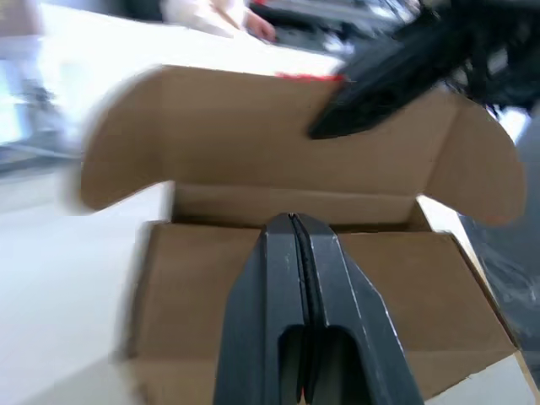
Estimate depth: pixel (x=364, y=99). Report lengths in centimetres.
14.6
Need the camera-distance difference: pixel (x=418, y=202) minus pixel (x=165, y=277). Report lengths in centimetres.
7.0
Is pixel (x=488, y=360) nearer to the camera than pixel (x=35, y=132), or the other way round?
pixel (x=488, y=360)
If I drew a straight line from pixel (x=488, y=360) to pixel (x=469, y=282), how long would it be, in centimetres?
3.3
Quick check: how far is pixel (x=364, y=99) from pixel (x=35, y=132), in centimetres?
29.5
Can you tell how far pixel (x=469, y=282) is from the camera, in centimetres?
14.9
